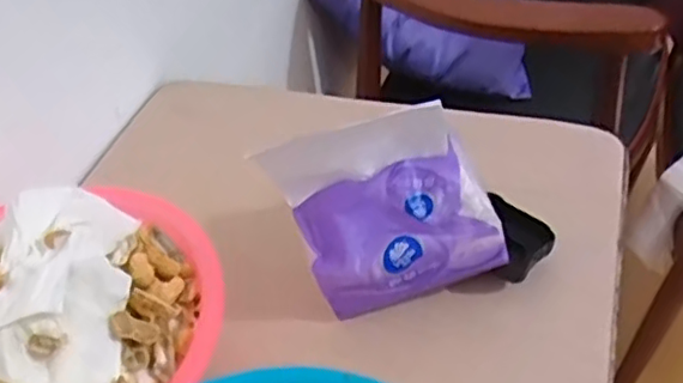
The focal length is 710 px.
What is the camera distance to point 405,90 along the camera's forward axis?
118.4 centimetres

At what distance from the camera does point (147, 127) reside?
0.662 meters

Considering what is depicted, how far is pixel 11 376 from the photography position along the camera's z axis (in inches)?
14.62

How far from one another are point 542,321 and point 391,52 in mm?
727

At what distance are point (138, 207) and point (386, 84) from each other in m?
0.757

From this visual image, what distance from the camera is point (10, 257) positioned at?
1.341ft

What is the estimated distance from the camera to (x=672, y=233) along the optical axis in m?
0.998

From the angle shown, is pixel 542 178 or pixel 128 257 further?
pixel 542 178

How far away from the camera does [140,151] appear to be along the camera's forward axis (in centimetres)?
64.3

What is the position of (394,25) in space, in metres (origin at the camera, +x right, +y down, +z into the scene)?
(0.084, -0.260, 1.119)

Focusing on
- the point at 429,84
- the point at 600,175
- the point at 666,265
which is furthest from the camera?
the point at 429,84

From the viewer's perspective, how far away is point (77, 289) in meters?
0.404

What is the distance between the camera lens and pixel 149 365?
1.319 feet

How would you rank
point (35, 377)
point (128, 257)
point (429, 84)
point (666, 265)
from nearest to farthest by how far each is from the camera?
1. point (35, 377)
2. point (128, 257)
3. point (666, 265)
4. point (429, 84)

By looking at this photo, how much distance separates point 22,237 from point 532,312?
32.8 cm

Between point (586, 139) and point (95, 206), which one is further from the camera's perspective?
point (586, 139)

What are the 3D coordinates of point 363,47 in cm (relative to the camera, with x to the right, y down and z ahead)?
(3.3, -21.5, 106.4)

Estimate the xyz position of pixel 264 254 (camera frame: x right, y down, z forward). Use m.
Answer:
(-0.060, 0.048, 0.550)

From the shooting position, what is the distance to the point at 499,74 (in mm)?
1183

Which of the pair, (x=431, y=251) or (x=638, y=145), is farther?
(x=638, y=145)

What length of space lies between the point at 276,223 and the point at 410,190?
0.444 feet

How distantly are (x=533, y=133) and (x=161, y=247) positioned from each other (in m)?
0.337

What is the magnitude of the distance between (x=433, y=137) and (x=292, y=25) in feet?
2.217
